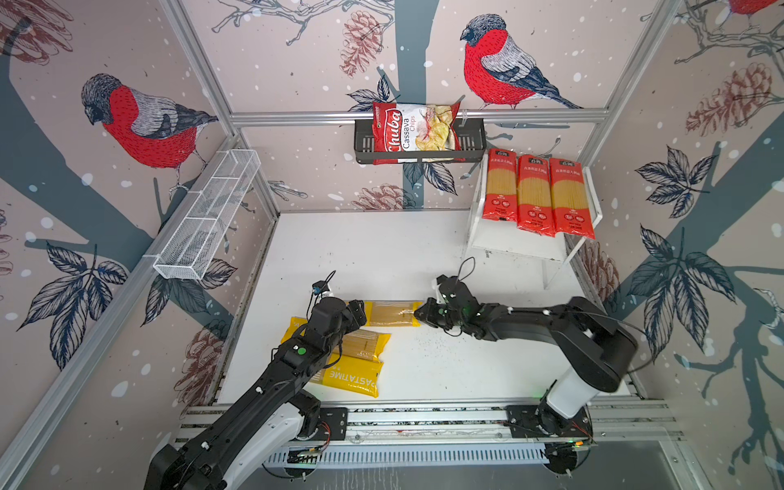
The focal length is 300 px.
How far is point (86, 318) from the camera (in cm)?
53.8
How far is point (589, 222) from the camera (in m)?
0.724
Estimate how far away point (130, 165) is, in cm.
63.3
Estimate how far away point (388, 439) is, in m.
0.728
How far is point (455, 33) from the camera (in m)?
0.806
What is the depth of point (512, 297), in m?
0.983
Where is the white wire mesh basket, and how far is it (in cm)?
(184, 255), 70.7 cm
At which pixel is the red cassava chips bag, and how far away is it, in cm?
(395, 126), 88.5 cm
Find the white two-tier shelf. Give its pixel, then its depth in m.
(555, 251), 0.901 m
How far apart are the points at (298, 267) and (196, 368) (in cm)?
41.2
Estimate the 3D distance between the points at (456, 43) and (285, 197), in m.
0.839
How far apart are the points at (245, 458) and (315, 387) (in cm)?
30.2
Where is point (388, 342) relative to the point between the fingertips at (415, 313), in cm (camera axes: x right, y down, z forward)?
-7.9, 8.1, -1.7
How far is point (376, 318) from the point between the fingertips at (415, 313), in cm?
11.9
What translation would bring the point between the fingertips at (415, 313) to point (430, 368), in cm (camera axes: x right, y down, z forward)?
4.0, 14.3, -5.3
